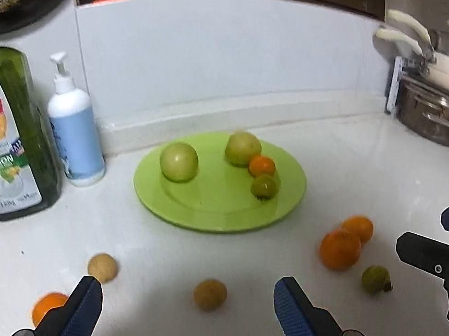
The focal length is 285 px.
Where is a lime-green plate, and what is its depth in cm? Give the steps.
Position in the image: (191, 207)
Edge pixels: (133, 181), (306, 181)
Size in the image = 306 - 133 = 173 px
Real size ≈ 22.0 cm
Depth = focal length · real size / size in the image = 285 · 22.0 / 173 = 36.2 cm
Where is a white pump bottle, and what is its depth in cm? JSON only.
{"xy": [75, 137], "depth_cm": 33.8}
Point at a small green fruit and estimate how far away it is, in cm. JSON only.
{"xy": [374, 278], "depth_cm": 21.6}
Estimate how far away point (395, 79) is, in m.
0.530
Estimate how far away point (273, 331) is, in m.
0.210
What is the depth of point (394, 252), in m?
0.260
